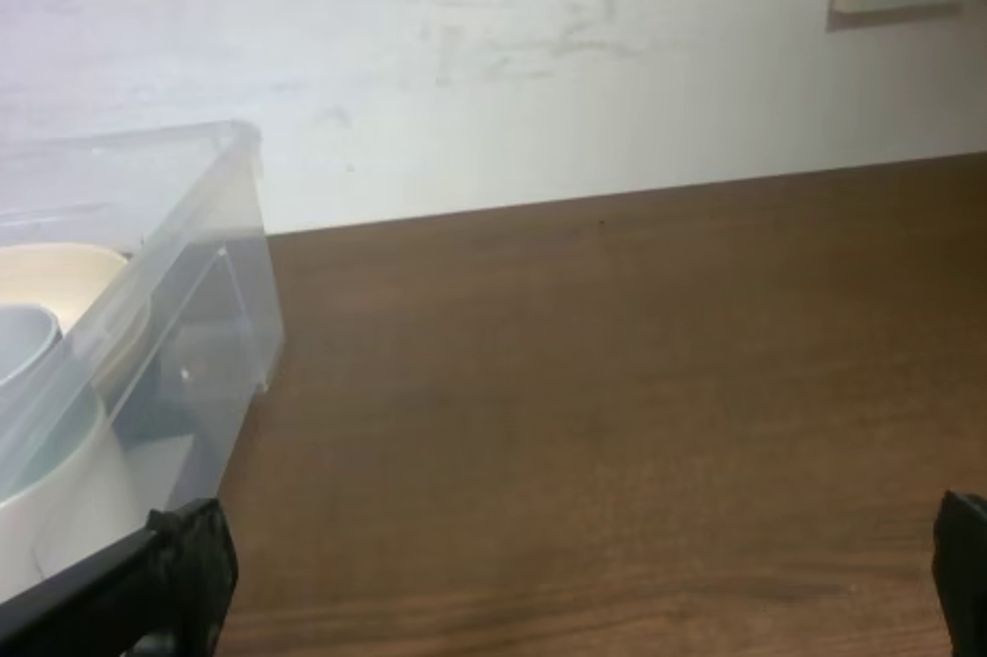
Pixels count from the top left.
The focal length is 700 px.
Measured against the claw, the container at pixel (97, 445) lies left.
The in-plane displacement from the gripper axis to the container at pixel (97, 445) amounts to 15 centimetres to the left and 7 centimetres down.
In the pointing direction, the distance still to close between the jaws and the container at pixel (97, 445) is 10 centimetres.
